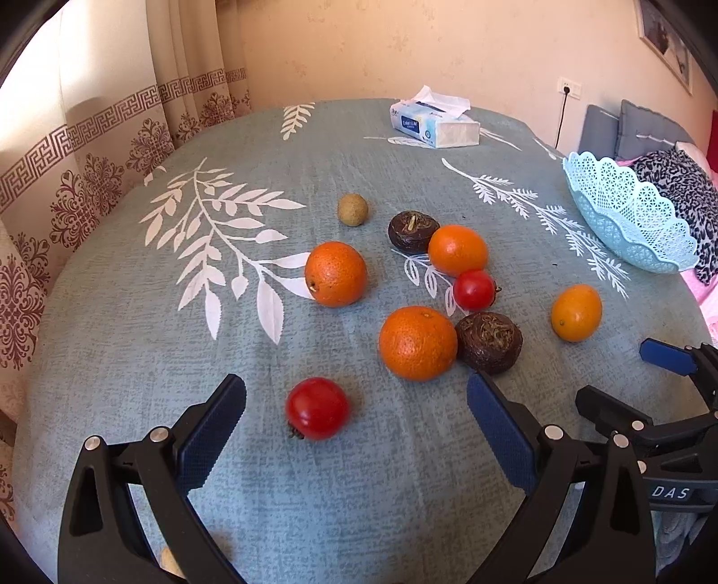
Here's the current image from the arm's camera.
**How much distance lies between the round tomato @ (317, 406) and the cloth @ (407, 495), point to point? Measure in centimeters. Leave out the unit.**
5.9

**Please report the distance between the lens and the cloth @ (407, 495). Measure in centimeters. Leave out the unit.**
9.9

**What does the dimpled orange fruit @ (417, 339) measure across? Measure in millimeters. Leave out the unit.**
38

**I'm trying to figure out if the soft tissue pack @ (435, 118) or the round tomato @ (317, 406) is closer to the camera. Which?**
round tomato

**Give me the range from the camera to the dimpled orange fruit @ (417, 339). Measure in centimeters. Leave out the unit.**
12.2

